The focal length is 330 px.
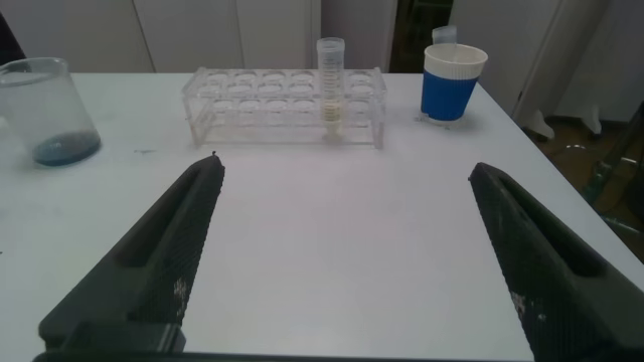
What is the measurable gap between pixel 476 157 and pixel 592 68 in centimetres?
180.7

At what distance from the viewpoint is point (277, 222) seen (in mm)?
316

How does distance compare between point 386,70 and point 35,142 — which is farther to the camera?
point 386,70

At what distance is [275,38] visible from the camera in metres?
1.158

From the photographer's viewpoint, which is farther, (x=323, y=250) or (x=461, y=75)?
(x=461, y=75)

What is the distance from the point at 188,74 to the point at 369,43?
0.806 m

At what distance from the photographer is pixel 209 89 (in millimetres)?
395

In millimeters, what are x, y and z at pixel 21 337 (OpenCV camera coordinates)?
(-214, 110, 233)

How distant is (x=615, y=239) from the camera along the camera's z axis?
300mm

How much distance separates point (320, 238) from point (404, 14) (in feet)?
9.104

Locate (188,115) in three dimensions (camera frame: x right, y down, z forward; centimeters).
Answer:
(-15.7, -8.3, 39.0)

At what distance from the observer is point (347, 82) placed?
0.411 meters

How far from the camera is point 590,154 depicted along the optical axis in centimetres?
157.5

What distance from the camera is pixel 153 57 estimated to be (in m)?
1.381

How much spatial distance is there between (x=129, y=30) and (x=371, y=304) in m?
1.493

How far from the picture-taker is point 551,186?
14.00 inches

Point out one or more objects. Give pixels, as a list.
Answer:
- beaker (45,111)

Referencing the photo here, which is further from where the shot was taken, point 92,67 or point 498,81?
point 498,81
